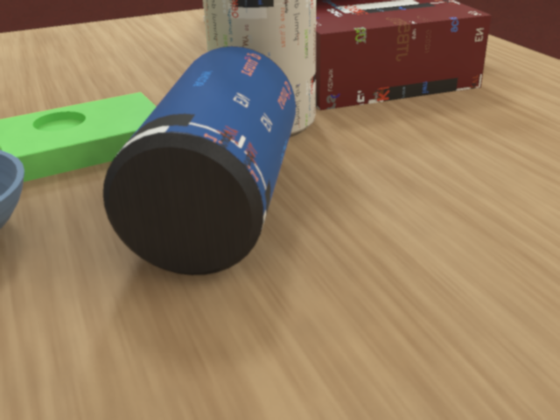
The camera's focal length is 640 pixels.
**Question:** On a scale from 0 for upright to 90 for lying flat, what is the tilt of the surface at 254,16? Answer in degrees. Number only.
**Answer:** 0

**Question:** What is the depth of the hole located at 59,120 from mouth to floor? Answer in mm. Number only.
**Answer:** 6

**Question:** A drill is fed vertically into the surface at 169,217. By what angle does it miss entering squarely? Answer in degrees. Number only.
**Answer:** 90

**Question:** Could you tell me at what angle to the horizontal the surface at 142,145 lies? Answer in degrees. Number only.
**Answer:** 50

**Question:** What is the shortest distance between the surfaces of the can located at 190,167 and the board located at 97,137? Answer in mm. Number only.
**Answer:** 20

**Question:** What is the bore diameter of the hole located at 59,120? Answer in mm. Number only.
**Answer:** 31

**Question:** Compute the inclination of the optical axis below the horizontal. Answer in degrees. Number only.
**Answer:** 30

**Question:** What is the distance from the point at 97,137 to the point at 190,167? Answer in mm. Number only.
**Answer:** 143

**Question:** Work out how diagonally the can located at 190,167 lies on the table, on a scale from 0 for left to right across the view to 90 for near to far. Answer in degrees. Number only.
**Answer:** 82

